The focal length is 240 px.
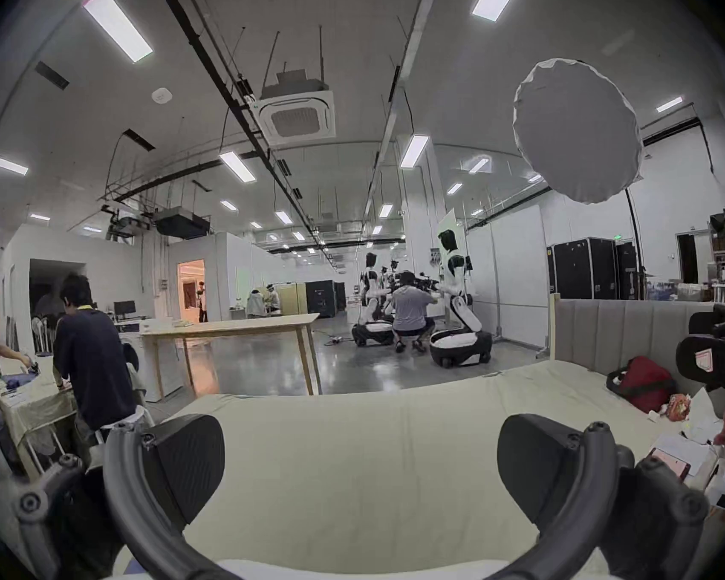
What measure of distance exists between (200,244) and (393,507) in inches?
313.68

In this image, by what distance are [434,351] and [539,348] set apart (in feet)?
4.534

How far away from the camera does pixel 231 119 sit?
3.846 metres

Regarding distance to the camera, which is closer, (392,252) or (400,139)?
(400,139)

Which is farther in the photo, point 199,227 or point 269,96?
point 199,227

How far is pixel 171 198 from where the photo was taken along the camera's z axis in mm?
5640

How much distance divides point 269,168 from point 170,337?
3915mm

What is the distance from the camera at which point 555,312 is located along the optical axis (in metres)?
1.085

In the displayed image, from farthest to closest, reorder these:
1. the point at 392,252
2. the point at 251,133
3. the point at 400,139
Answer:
the point at 392,252 → the point at 400,139 → the point at 251,133

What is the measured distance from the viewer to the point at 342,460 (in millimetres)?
581

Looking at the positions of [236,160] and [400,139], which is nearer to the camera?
[236,160]

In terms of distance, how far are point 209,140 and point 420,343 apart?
636.1 centimetres

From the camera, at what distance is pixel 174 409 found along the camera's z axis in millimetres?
1613

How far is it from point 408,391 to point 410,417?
251 millimetres

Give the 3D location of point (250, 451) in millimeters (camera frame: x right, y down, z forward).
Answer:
(-365, 521, 618)

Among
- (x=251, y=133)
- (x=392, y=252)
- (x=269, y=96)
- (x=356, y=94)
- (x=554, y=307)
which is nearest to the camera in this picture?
(x=554, y=307)

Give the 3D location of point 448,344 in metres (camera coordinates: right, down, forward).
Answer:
(0.934, 0.592, 2.475)

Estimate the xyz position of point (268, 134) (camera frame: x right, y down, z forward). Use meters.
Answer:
(-1.320, -2.213, 2.805)

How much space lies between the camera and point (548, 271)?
227.5cm

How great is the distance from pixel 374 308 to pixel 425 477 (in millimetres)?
3535

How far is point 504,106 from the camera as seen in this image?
4.001 metres

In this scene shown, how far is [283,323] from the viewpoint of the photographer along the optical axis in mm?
1846

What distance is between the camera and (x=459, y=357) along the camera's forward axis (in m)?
2.431
